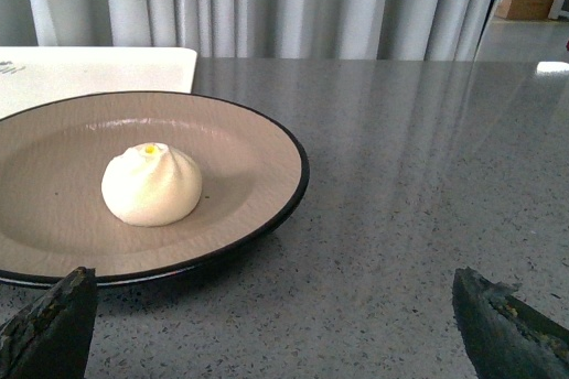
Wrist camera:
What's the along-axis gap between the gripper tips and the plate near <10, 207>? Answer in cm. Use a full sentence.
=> The approach-axis offset between the TCP and the plate near <10, 207> is 14 cm.
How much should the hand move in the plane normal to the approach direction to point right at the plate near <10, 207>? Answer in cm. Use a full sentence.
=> The alignment correction needed for the plate near <10, 207> in the gripper frame is 14 cm to the left and 7 cm down.
